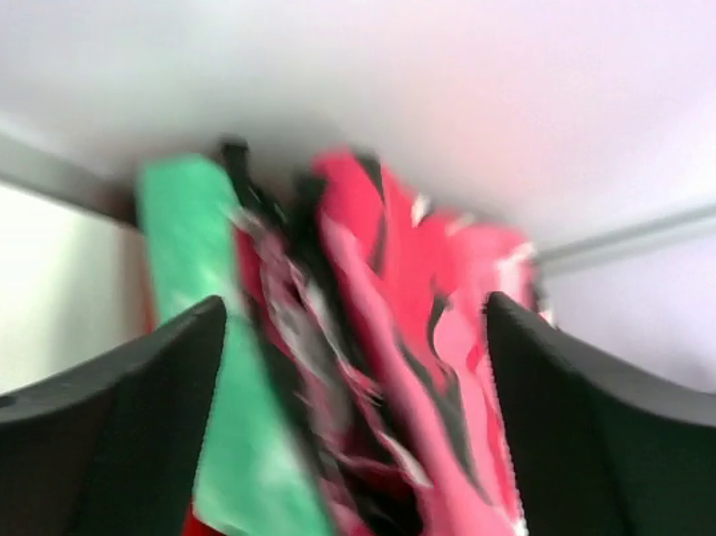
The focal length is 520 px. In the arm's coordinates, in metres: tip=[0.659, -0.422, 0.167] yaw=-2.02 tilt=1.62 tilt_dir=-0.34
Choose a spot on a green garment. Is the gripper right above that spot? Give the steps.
Green garment: at (256, 491)
Going straight down, the gripper lands at: (18, 414)
Error right in the image ~ 0.051 m
Error up in the image ~ -0.023 m
Image right, in the arm's axes = (cos(yaw), sin(yaw)) = (cos(-2.02), sin(-2.02)) = (-0.434, -0.901)
Image up, in the arm's axes = (-sin(yaw), cos(yaw)) = (0.901, -0.434)
Move = error right * image right + error up * image up = 0.051 * (-0.434, -0.901) + (-0.023) * (0.901, -0.434) = (-0.043, -0.036) m
Goal = tip + move = (0.659, -0.422) + (-0.043, -0.036) = (0.616, -0.458) m
Distance to move = sqrt((-0.043)**2 + (-0.036)**2) = 0.056 m
Lined up (within 0.02 m)? 0.056 >= 0.02, so no
